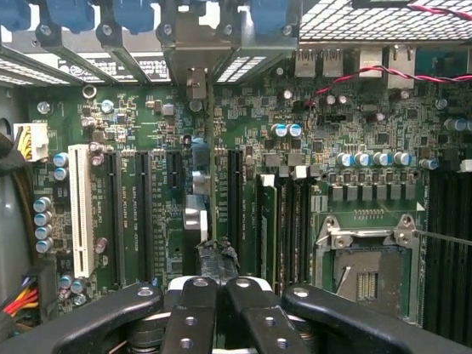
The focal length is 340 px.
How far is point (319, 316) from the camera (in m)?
0.092
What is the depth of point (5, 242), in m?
0.202
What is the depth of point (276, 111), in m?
0.226
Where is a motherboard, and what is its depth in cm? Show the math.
Position in the image: (306, 179)
Endpoints: (34, 181), (427, 193)
Apparent size = √((427 - 34)² + (193 - 181)²) = 393 px
Real size ≈ 27.3 cm
Distance from the camera = focal length · real size / apparent size = 340 · 27.3 / 393 = 23.6 cm
